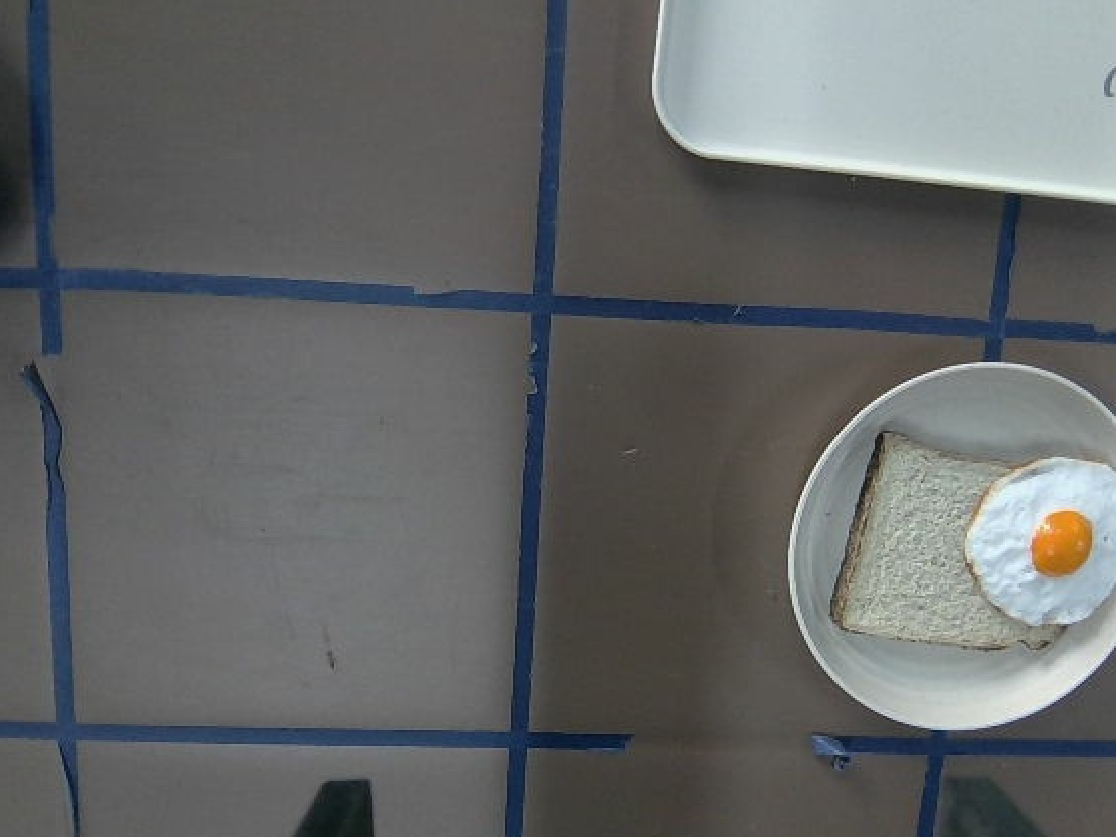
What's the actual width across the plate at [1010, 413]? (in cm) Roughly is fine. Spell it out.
twenty centimetres

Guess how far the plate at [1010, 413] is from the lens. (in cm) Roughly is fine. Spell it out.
forty-nine centimetres

